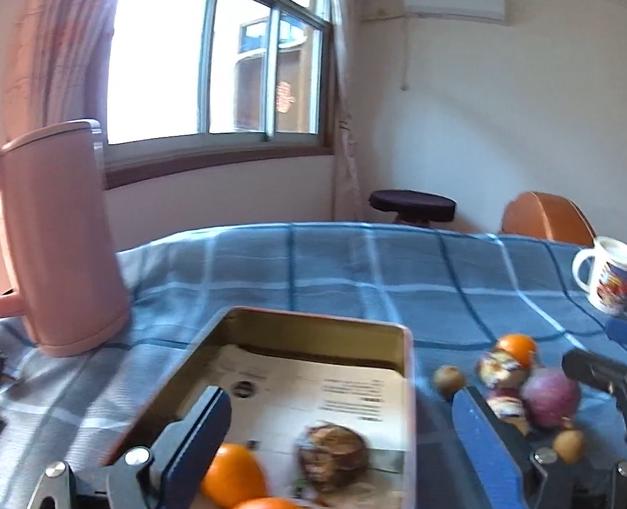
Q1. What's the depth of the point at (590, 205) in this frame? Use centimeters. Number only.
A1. 174.8

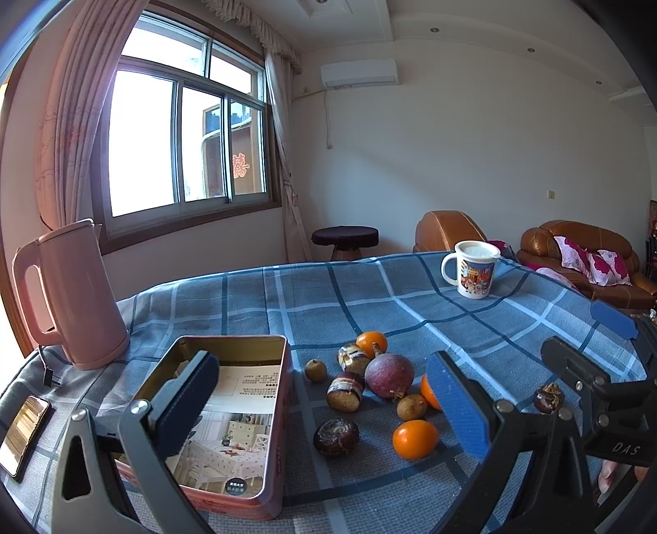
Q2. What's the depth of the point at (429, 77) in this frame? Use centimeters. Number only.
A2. 174.0

